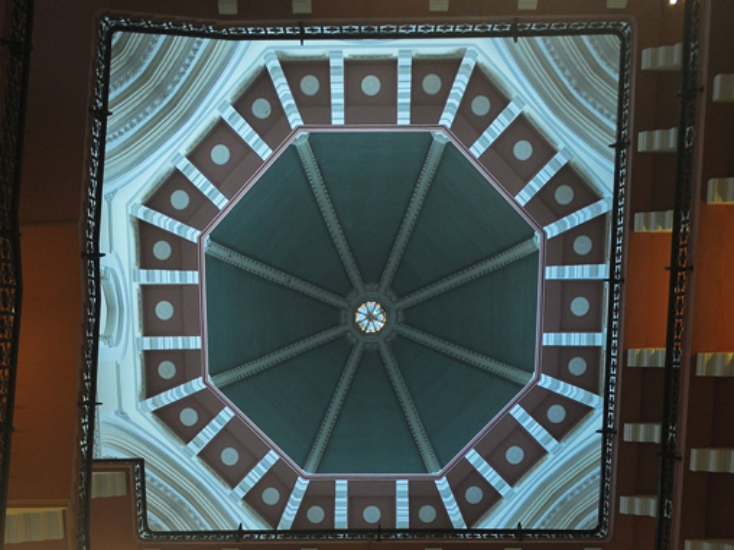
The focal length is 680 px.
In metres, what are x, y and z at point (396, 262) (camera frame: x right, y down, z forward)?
(0.77, -0.34, 17.83)

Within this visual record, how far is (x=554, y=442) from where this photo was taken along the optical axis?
14023 millimetres

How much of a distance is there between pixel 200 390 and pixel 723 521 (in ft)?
33.0

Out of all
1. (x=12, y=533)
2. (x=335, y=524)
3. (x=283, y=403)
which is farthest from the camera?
(x=283, y=403)

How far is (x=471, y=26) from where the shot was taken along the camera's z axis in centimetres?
906

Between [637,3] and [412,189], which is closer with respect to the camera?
[637,3]

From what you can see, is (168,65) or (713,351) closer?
(713,351)

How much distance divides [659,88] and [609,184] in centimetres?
353

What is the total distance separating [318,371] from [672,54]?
11774 mm

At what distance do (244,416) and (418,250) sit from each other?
6143 mm

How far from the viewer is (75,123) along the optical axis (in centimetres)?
864

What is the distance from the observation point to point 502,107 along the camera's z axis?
43.2 feet

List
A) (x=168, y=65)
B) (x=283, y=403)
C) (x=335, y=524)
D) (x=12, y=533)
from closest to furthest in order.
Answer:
1. (x=12, y=533)
2. (x=168, y=65)
3. (x=335, y=524)
4. (x=283, y=403)

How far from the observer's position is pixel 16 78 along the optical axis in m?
7.27

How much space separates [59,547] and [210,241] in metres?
7.95

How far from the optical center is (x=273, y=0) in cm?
888

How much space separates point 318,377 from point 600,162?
29.7 ft

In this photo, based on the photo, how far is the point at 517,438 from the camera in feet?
48.1

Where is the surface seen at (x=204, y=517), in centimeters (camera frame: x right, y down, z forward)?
(-320, 477, 1321)

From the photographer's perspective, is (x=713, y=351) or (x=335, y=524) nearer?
(x=713, y=351)

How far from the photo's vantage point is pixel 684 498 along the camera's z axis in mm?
8935

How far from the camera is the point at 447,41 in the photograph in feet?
39.4

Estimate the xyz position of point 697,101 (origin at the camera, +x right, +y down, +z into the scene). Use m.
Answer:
(4.10, -2.16, 8.58)
